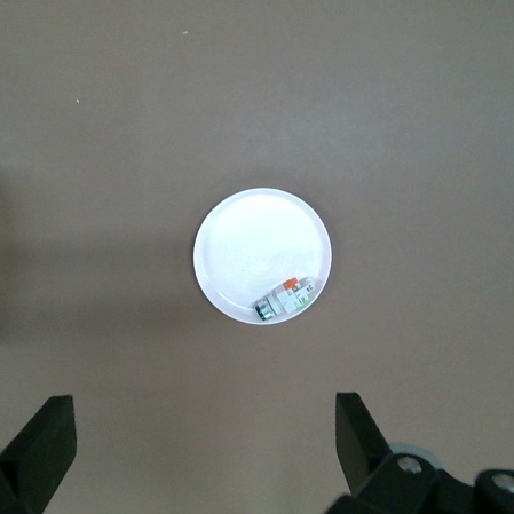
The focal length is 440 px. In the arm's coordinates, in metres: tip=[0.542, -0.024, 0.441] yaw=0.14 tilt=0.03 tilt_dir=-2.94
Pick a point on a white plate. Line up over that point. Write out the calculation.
White plate: at (244, 251)
Where the gripper would land: (231, 247)
Error right in the picture ≈ 0.016 m
Error up in the picture ≈ -0.006 m
Picture right, in the arm's axes = (cos(yaw), sin(yaw)) = (cos(0.14), sin(0.14)) = (0.990, 0.140)
Picture up, in the arm's axes = (-sin(yaw), cos(yaw)) = (-0.140, 0.990)
Move = error right × picture right + error up × picture up = 0.016 × (0.990, 0.140) + (-0.006) × (-0.140, 0.990) = (0.017, -0.004) m
New position = tip + move = (0.542, -0.024) + (0.017, -0.004) = (0.559, -0.028) m
Length of the move = √(0.017² + (-0.004)²) = 0.017 m
Lined up already (within 0.02 m)? 0.017 < 0.02, so yes
